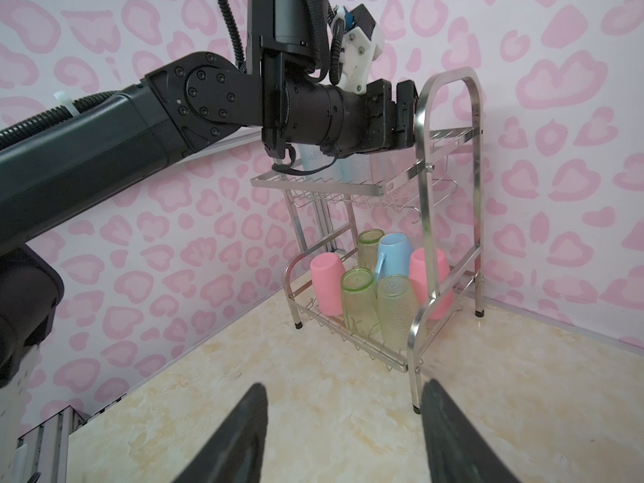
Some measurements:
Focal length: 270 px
> Say which is more distant from the camera: point x=583, y=459 or point x=135, y=104. Tell me briefly.
The more distant is point x=583, y=459.
> What distance separates point x=187, y=188 from point x=135, y=104? In mm, please. Tell me briefly.
They're about 504 millimetres apart.
> hey which is further back, point x=453, y=359 or point x=187, y=188
Tell me briefly.
Farther: point x=187, y=188
> What is the depth value of point x=378, y=305? In mm, please. Tell me briefly.
Close to 436 millimetres.
> Checking: how far is point x=239, y=349 from my camera right now? In mm, please. Tell me briefly.
Somewhere near 617 millimetres.
> What distance is point x=113, y=138 from the camera at? In mm, please. Tell me briefly.
Estimated at 209 millimetres.
